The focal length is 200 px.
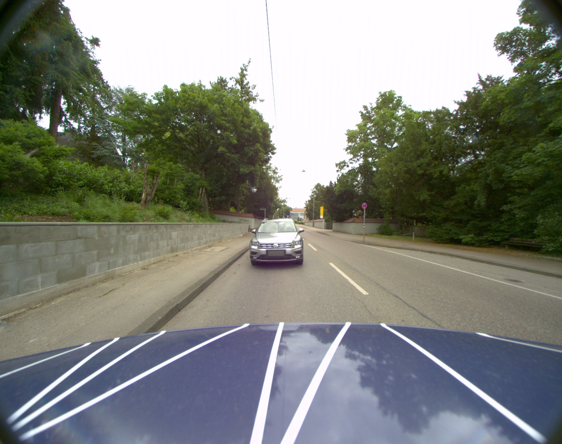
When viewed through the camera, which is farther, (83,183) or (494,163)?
(494,163)

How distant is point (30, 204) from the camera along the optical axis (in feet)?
17.1

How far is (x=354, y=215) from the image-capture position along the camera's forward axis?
111ft

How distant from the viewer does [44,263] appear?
10.6 feet

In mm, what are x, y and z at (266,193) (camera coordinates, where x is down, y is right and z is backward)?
(-4150, -2154, -26627)

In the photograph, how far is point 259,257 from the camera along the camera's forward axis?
6.13 m

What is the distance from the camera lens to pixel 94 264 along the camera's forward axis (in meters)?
4.10

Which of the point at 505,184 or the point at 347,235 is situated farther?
the point at 347,235

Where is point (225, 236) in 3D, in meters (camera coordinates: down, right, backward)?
(0.83, -3.90, -13.51)

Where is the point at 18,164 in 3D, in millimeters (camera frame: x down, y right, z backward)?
(-1296, -5751, -4304)

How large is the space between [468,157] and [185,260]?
61.9ft

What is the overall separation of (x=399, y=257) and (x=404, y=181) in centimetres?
812

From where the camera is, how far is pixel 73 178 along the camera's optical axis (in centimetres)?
698

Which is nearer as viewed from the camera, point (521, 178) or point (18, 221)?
point (18, 221)

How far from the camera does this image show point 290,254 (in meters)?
6.17

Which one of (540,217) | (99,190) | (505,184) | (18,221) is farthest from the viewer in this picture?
(505,184)

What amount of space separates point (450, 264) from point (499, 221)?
7269 millimetres

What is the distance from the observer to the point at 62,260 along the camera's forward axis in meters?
3.51

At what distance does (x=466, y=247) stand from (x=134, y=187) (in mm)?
20176

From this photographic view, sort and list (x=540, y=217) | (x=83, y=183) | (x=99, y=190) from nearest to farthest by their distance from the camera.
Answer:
(x=83, y=183)
(x=99, y=190)
(x=540, y=217)

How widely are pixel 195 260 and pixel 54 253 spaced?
420 centimetres

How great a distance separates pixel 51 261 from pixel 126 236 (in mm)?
1630

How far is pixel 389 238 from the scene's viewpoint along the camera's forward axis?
19361 mm
